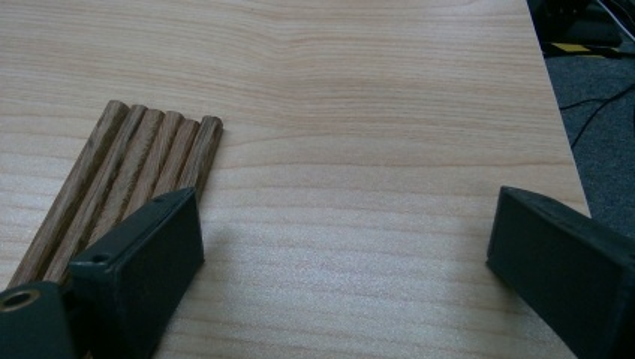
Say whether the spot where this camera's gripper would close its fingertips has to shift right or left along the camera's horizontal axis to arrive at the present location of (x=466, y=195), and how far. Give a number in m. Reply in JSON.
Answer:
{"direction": "right", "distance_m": 0.041}

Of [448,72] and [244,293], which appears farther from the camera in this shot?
[448,72]

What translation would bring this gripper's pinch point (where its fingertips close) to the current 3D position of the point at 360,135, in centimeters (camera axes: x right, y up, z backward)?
(0.7, 2.3, -0.8)

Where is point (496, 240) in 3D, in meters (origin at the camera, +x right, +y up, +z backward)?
(0.048, -0.016, -0.086)

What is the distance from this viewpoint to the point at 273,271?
98 millimetres

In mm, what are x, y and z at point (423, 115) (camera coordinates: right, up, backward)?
(41, 24, -124)

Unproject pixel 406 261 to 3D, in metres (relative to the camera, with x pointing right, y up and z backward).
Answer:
(0.027, -0.025, -0.099)

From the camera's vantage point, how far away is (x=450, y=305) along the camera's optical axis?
0.305ft

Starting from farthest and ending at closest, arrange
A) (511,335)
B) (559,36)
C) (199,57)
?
(559,36) > (199,57) > (511,335)

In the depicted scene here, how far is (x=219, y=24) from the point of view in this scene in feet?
0.49

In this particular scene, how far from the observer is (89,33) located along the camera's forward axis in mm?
148

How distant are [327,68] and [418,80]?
0.04 meters

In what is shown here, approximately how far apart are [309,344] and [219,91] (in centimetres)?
9.8

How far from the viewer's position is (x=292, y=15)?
0.15m

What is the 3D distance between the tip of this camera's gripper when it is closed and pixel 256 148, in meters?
0.04

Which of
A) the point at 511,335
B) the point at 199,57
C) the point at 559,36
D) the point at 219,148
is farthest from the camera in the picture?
the point at 559,36

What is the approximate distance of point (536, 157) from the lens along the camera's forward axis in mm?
115

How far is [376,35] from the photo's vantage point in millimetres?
146

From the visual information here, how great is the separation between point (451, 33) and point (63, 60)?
0.562 ft

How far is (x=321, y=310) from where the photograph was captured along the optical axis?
9.3cm

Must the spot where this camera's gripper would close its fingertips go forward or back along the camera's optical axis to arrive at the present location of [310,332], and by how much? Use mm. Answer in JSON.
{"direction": "back", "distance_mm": 22}

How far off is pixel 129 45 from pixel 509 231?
16.3cm

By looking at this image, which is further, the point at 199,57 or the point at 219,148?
the point at 199,57

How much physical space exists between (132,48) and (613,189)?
98.7 cm

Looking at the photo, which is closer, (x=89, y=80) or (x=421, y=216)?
(x=421, y=216)

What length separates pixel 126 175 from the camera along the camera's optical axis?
0.11m

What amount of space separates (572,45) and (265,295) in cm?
123.9
